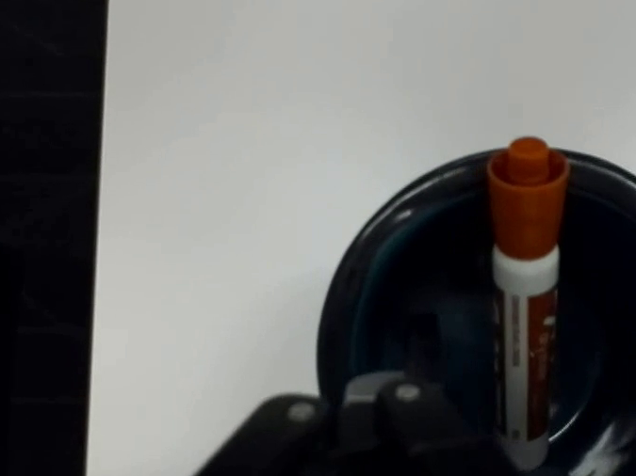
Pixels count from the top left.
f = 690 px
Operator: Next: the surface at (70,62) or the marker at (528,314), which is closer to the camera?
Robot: the marker at (528,314)
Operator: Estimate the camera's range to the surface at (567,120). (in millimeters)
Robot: 258 millimeters
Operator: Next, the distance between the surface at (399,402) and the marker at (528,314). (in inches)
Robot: 2.8 inches
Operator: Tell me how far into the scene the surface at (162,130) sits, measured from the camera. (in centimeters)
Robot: 28.1 centimeters
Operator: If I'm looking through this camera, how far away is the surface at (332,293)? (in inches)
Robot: 6.9 inches
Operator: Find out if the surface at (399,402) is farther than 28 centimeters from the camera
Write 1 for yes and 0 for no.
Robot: 0
